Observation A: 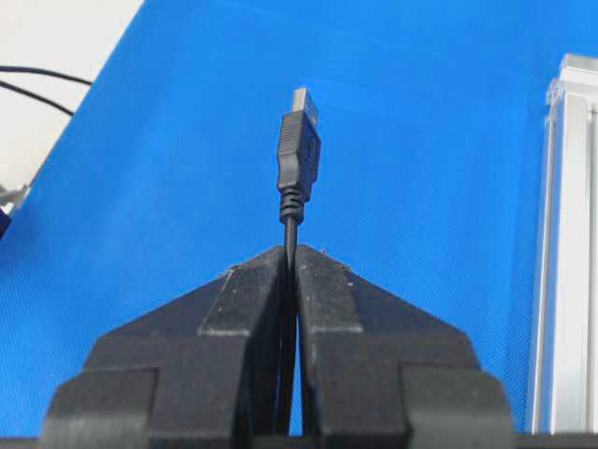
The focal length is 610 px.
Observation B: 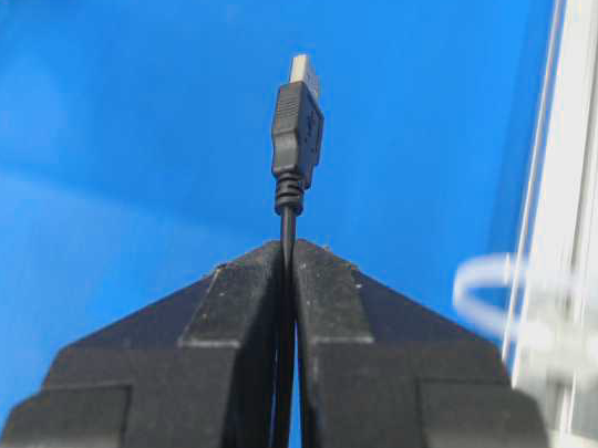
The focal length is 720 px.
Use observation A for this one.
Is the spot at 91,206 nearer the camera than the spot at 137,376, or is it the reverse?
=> The nearer to the camera, of the spot at 91,206 and the spot at 137,376, is the spot at 137,376.
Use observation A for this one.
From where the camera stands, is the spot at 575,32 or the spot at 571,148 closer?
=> Comparing how far the spot at 575,32 and the spot at 571,148 are from the camera, the nearer is the spot at 571,148.
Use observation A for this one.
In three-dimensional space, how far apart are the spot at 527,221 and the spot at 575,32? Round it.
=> The direct distance between the spot at 527,221 and the spot at 575,32 works out to 13 cm.
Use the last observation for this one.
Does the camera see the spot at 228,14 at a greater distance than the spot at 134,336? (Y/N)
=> Y
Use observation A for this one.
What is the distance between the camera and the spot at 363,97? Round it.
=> Looking through the camera, the spot at 363,97 is about 32 cm away.
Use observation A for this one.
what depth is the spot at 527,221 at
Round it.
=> The camera depth at the spot at 527,221 is 28 cm.
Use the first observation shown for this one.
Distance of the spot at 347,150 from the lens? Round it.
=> The camera is separated from the spot at 347,150 by 31 cm.
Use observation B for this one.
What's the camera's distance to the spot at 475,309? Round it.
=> The range from the camera to the spot at 475,309 is 26 cm.
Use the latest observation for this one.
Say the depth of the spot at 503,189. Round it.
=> Relative to the camera, the spot at 503,189 sits at a depth of 28 cm.
